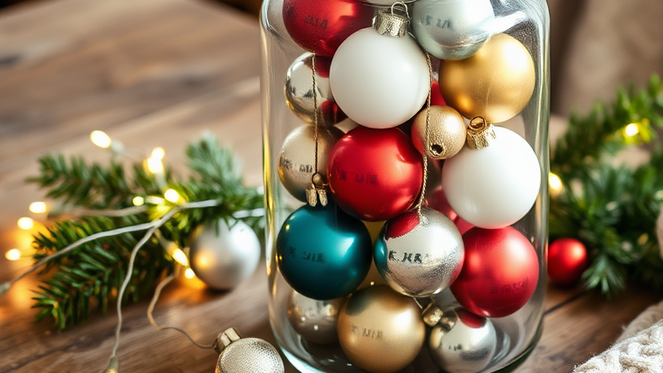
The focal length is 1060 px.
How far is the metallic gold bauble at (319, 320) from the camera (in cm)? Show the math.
Edge pixels: (287, 314), (337, 322)
Physical span ≈ 2.6 cm
Apparent span = √((337 − 287)² + (322 − 314)²) = 51 px
Distance from the camera = focal length × physical span ÷ apparent span = 1060 × 2.6 ÷ 51 = 54.0 cm
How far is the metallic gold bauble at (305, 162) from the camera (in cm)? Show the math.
Edge pixels: (324, 127), (299, 200)
Physical span ≈ 3.7 cm
Apparent span = √((324 − 299)² + (200 − 127)²) = 77 px
Distance from the camera = focal length × physical span ÷ apparent span = 1060 × 3.7 ÷ 77 = 50.9 cm
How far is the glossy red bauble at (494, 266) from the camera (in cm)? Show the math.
Edge pixels: (493, 228), (493, 318)
Physical span ≈ 4.3 cm
Apparent span = 318 − 228 = 90 px
Distance from the camera = focal length × physical span ÷ apparent span = 1060 × 4.3 ÷ 90 = 50.6 cm
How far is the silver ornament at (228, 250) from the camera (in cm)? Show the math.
Edge pixels: (188, 254), (260, 254)
Physical span ≈ 4.1 cm
Apparent span = 260 − 188 = 72 px
Distance from the camera = focal length × physical span ÷ apparent span = 1060 × 4.1 ÷ 72 = 60.4 cm
